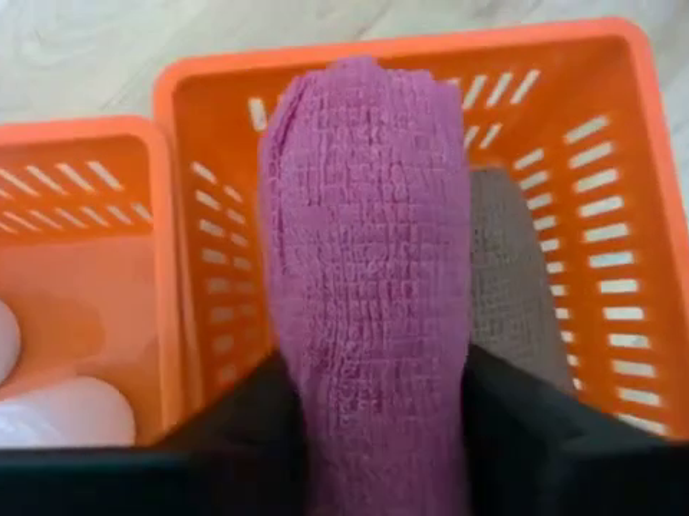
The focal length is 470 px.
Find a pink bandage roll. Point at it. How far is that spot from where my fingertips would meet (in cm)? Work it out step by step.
Where the fingertips would meet: pixel (372, 344), depth ≈ 11.0 cm
Pink bandage roll: pixel (362, 245), depth ≈ 7.6 cm
Ahead = object depth - fingertip depth = 7.6 - 11.0 = -3.4 cm
Right of the fingertips ≈ -0.5 cm
Down from the fingertips ≈ -2.2 cm
Total distance = √(ahead² + right² + down²) = √((-3.4)² + (-0.5)² + (-2.2)²) = 4.1 cm
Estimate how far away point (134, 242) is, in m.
0.151
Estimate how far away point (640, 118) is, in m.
0.102
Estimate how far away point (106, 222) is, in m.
0.139
